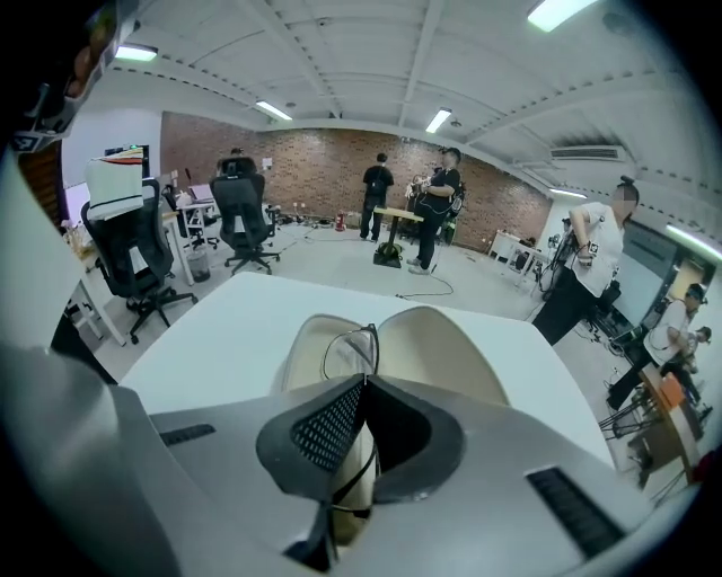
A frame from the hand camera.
From where the picture was taken, the surface at (223, 314) is about 0.18 meters away.
The camera is separated from the surface at (344, 191) by 3.82 meters.
The range from the camera to the surface at (255, 225) is 1.38 meters.
The estimated depth of the surface at (353, 281) from the camera is 1.87 meters.
